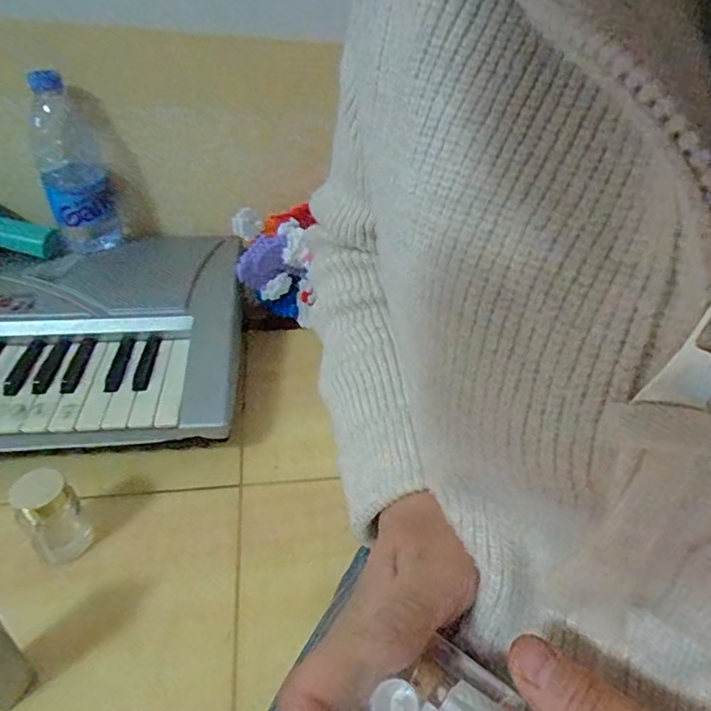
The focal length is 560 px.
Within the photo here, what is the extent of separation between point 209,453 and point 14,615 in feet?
0.673

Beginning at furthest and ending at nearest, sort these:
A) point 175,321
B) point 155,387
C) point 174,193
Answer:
point 174,193, point 175,321, point 155,387

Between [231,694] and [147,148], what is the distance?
0.610 m

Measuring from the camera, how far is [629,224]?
12.0 centimetres

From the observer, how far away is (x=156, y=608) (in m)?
0.442

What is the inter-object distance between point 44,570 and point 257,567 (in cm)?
17.2

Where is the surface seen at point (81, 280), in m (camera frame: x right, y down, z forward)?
(-0.337, -0.092, 0.689)

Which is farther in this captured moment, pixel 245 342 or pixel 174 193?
pixel 174 193

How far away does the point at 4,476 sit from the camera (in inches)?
20.43

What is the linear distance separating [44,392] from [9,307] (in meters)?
0.139

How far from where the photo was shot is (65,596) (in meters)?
0.447

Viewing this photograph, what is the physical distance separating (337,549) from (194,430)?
17.3 centimetres

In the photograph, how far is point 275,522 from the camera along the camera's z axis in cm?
51.2

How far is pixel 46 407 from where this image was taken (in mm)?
522

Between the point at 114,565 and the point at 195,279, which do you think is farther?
the point at 195,279

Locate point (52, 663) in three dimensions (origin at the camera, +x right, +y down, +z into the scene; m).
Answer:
(-0.221, 0.224, 0.407)

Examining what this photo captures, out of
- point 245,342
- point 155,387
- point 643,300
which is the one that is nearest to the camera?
point 643,300

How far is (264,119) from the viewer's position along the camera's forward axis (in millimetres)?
647

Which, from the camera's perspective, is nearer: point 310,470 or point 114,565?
point 114,565

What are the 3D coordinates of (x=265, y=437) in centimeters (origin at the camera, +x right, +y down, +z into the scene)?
(-9.4, 8.6, 58.7)

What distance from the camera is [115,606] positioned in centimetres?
44.1

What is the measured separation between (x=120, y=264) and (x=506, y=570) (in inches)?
25.50

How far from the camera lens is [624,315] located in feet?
0.383
